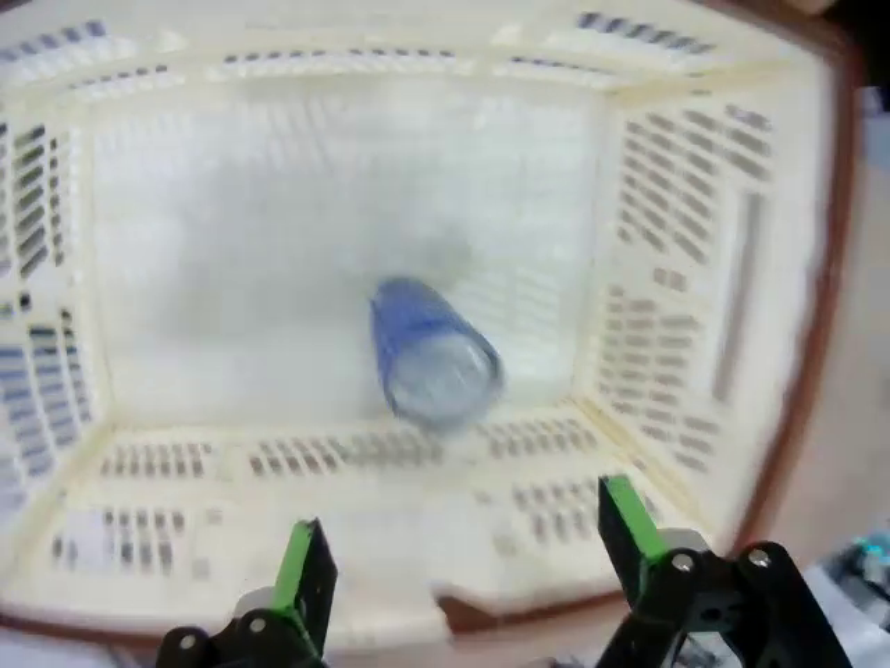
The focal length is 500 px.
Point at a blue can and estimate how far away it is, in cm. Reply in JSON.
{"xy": [440, 372], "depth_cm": 21.0}
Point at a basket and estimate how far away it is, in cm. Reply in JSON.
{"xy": [613, 177], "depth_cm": 31.0}
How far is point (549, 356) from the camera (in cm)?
36.4
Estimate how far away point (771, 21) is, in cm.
11.4
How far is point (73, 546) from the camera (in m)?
0.195
